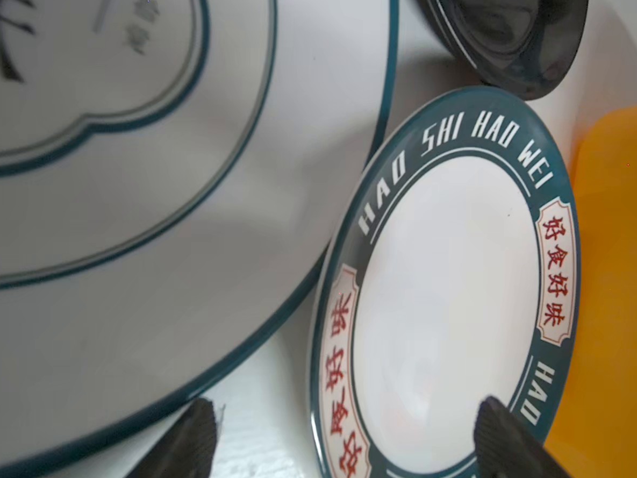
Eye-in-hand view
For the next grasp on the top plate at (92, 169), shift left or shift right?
Left
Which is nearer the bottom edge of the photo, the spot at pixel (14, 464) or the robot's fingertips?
The spot at pixel (14, 464)
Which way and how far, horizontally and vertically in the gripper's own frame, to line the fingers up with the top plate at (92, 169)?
Left 0.059 m, then up 0.057 m
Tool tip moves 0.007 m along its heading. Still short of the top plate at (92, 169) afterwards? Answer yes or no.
Yes
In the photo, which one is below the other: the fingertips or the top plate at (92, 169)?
The fingertips
